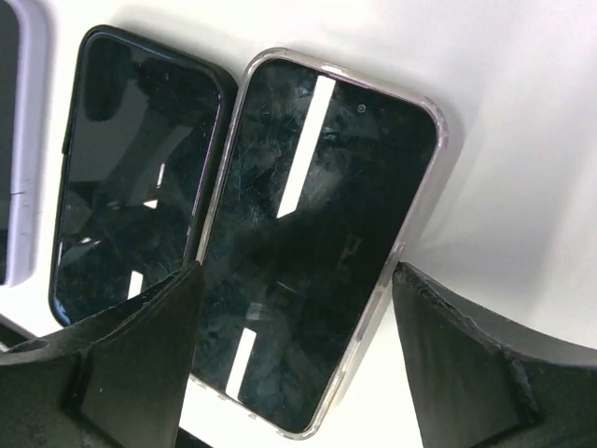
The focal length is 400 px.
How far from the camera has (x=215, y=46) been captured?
15.4 centimetres

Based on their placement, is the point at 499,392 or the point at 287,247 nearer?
the point at 499,392

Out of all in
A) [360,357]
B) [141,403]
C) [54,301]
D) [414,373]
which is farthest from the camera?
[54,301]

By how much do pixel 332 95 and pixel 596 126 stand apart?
81 millimetres

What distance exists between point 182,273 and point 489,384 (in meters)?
0.093

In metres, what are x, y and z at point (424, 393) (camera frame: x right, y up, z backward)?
(0.034, -0.046, -0.109)

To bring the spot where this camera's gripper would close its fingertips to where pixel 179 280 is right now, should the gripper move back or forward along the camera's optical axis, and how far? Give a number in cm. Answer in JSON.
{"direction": "back", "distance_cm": 2.8}

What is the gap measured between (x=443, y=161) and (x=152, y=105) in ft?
0.371

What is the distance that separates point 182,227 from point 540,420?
0.142 metres

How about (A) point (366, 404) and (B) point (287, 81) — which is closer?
(B) point (287, 81)

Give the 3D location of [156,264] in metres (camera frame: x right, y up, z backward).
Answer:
(-0.063, -0.018, -0.179)

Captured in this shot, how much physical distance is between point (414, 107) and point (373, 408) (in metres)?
0.121

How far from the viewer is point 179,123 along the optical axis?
0.520ft

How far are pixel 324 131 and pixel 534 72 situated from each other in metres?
0.067

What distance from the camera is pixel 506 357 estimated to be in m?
0.066

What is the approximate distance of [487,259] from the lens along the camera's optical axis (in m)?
0.138

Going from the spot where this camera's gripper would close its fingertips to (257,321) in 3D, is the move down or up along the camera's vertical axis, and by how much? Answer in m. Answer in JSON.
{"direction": "down", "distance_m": 0.023}

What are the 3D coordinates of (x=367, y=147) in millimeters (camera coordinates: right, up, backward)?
(23, 26, -136)

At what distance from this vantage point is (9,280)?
218 millimetres

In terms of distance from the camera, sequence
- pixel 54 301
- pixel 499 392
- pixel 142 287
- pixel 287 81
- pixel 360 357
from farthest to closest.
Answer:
pixel 54 301 > pixel 142 287 > pixel 360 357 > pixel 287 81 > pixel 499 392

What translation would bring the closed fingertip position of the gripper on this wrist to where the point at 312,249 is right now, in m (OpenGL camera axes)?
(0.006, 0.008, -0.001)

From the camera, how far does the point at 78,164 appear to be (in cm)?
18.1

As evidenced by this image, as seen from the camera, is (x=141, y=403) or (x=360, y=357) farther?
(x=360, y=357)

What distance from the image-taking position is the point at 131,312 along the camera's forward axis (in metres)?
0.097

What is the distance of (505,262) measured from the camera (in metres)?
0.136

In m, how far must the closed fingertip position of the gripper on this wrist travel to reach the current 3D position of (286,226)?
0.017

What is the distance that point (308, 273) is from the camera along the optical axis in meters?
0.154
